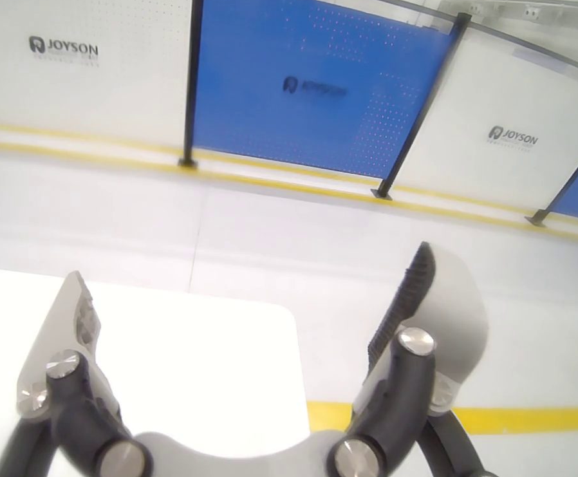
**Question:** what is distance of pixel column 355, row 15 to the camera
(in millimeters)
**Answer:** about 1770 millimeters

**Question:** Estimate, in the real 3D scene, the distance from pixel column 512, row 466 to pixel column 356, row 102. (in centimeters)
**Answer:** about 194.7 centimeters

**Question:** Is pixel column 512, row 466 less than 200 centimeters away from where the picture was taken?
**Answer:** yep

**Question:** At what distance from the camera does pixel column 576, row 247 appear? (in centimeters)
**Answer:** about 247.9 centimeters

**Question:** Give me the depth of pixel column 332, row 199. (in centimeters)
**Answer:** about 213.4 centimeters

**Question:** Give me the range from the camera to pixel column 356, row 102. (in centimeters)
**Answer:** about 204.2 centimeters

